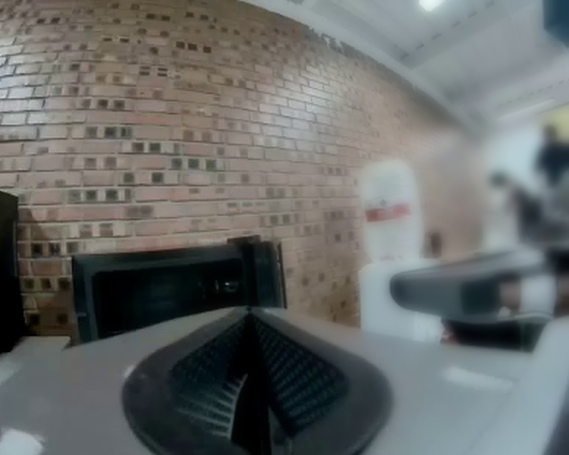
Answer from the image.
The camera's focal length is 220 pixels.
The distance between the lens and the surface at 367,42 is 1520 mm.
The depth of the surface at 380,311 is 876 mm.
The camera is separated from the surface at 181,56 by 704 mm.
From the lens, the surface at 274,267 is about 440 mm away.
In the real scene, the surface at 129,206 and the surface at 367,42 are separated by 2155 mm, point to point.
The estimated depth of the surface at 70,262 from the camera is 497 mm.
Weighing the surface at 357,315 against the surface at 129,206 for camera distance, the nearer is the surface at 129,206.
